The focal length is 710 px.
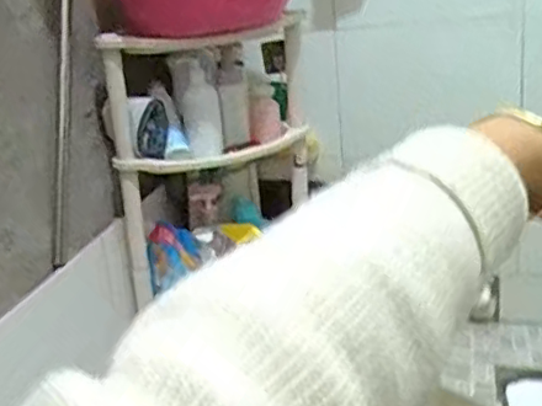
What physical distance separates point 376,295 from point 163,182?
3.415 ft

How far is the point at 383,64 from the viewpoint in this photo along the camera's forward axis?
128.7cm

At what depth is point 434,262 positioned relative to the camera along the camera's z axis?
0.903ft

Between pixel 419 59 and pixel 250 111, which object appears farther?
pixel 419 59

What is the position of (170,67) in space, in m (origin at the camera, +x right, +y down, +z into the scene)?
(-0.150, -0.204, 1.060)

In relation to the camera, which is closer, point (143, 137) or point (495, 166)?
point (495, 166)

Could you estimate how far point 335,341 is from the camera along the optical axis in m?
0.232

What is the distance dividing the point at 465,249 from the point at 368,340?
0.074 metres

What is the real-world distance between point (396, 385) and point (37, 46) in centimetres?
76.7

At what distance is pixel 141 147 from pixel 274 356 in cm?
84.5

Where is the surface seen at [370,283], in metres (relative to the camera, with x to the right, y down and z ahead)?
(0.034, 0.028, 0.248)

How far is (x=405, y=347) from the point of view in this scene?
0.833 feet

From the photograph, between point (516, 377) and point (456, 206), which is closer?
point (456, 206)

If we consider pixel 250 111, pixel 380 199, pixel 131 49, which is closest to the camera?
pixel 380 199

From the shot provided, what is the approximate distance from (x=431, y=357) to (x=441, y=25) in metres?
1.070

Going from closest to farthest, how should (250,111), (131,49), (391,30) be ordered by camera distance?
(131,49) < (250,111) < (391,30)

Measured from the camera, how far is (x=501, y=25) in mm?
1210

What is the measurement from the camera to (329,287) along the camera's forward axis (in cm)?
24.0

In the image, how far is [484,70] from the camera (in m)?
1.246

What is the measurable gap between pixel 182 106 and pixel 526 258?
28.32 inches

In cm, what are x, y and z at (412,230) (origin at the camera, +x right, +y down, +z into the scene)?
(5.5, 1.1, 28.0)

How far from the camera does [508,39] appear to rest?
121.6 cm

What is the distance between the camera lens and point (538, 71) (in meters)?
1.229
